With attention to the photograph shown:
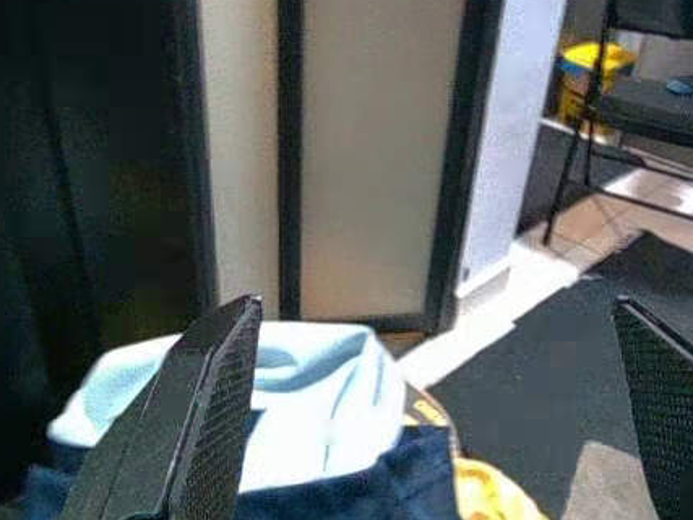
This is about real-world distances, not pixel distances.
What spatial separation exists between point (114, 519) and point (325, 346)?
0.909ft

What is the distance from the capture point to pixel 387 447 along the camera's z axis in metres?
0.326

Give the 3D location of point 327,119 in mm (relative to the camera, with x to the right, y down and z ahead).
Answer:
(-30, -226, 1057)

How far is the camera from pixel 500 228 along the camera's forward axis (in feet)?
4.385

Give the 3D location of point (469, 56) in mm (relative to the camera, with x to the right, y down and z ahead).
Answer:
(200, -329, 1047)

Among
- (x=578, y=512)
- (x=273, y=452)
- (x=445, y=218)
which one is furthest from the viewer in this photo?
(x=445, y=218)

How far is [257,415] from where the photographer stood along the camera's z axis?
33.1 centimetres

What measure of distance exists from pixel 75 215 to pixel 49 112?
7.4 centimetres

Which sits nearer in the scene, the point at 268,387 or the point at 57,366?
the point at 268,387

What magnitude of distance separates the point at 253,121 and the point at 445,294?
1.771ft

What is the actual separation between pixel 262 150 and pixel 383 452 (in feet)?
2.471

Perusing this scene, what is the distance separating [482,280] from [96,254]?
100.6cm

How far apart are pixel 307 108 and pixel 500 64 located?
337 millimetres

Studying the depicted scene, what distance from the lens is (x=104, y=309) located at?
50.5cm

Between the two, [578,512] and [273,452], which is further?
[578,512]

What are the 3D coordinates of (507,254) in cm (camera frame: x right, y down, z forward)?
(34.9, -1.1, 141.5)

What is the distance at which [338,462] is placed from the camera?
30.8cm

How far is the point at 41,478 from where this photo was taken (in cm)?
39.1

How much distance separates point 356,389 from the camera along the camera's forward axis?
0.333 meters

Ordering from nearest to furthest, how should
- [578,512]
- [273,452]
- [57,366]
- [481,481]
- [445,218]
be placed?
[273,452], [481,481], [57,366], [578,512], [445,218]

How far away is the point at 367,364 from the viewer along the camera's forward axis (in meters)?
0.339

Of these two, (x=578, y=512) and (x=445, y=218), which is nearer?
(x=578, y=512)

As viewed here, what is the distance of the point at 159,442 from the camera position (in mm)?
76
